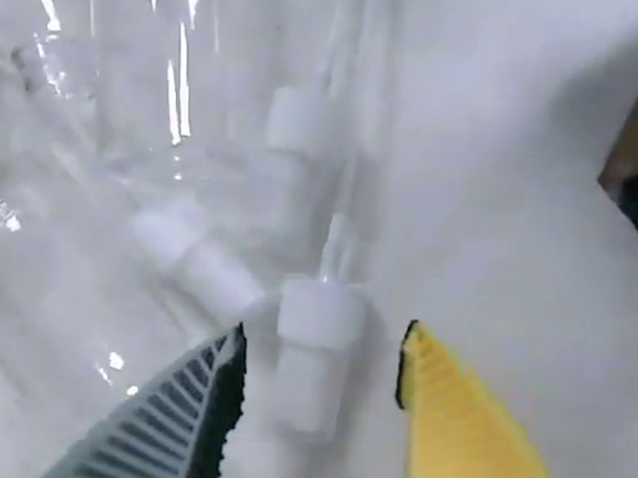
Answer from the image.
The spot at pixel 39,65 closer than 4 inches to the lens? no
The spot at pixel 18,84 closer than 3.4 inches to the lens? no
The spot at pixel 31,331 closer than 4 inches to the lens? no
The spot at pixel 614,18 closer than 4.1 inches to the lens? no
The spot at pixel 583,360 closer than 10 inches to the lens? yes
The spot at pixel 286,463 closer than 2.9 inches to the lens? no
Distance between the spot at pixel 286,463 and the spot at pixel 39,65 please 6.5 inches
